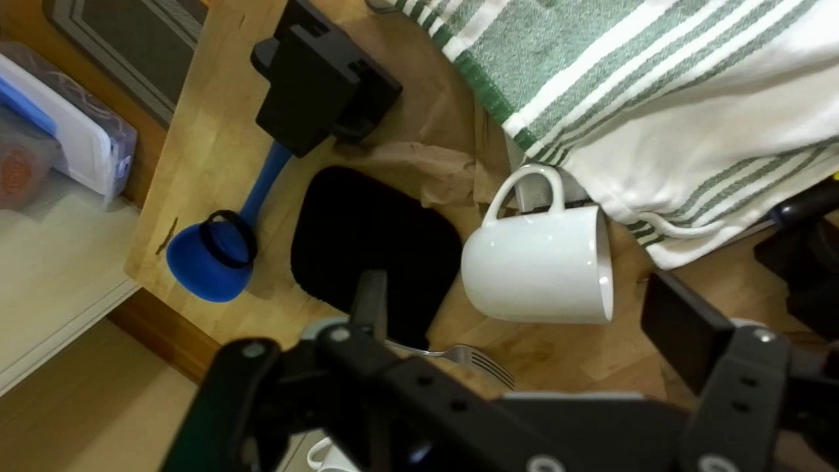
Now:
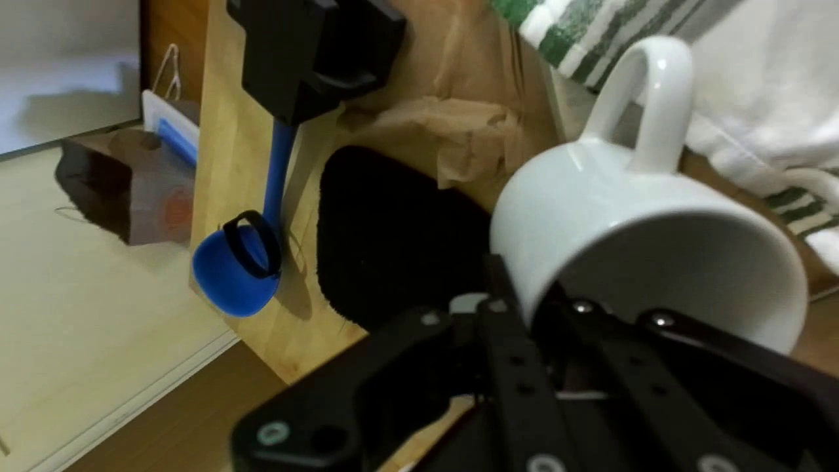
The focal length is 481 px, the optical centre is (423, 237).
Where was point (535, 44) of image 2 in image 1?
[511, 135]
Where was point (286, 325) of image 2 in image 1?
[243, 304]
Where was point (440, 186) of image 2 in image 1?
[423, 205]
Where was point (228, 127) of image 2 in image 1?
[204, 137]
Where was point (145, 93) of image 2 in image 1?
out of view
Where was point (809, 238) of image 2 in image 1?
[647, 248]
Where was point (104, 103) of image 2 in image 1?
out of view
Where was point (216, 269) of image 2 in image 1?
[188, 259]
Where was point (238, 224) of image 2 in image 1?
[212, 222]
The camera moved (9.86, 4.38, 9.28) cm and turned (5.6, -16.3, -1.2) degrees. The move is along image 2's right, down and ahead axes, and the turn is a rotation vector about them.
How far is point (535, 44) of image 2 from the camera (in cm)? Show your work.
Match in image 1: (511, 135)
Lens distortion: small
With the camera's turn undone = (511, 135) rotated by (-5.6, 16.3, 1.2) degrees = (664, 179)
Disparity in y = 179 - 44 = 135 px
Pixels from centre = 179 - 237 = -58 px
Depth = (focal length · move down - pixels from centre · move ahead) / disparity = (481 · 4.38 - (-58) · 9.28) / 135 = (2106.78 - (-538.24)) / 135 = 2645.02 / 135 = 19.6 cm
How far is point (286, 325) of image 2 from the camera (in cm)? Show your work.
Match in image 1: (243, 304)
Lens distortion: small
With the camera's turn undone = (243, 304) rotated by (-5.6, 16.3, 1.2) degrees = (384, 345)
Disparity in x = 384 - 286 = 98 px
Pixels from centre = 384 - 423 = -39 px
Depth = (focal length · move right - pixels from centre · move ahead) / disparity = (481 · 9.86 - (-39) · 9.28) / 98 = (4742.66 - (-361.92)) / 98 = 5104.58 / 98 = 52.1 cm
